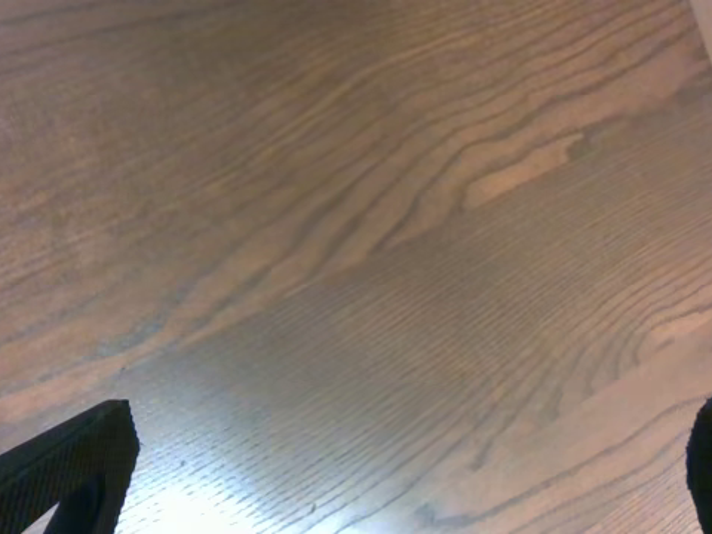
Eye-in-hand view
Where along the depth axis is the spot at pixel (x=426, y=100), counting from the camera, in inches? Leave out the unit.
13.7
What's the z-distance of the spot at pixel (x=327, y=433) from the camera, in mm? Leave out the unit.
330
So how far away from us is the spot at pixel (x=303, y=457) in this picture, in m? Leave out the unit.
0.326
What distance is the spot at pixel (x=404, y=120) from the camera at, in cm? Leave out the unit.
34.5
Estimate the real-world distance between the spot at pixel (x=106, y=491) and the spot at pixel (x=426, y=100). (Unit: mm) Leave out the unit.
323
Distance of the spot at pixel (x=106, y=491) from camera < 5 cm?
Nope
